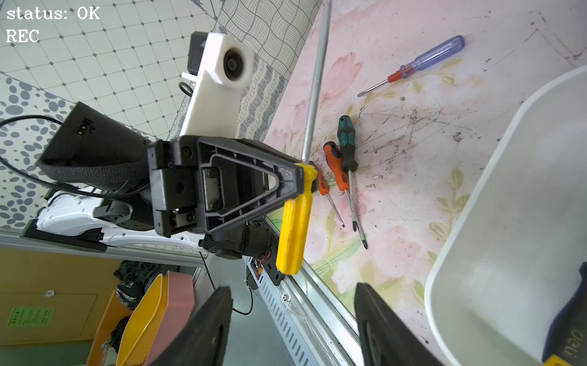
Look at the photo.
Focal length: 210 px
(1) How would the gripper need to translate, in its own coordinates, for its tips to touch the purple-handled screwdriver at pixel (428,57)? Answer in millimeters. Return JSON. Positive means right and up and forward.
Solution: {"right_mm": 209, "up_mm": 103, "forward_mm": 296}
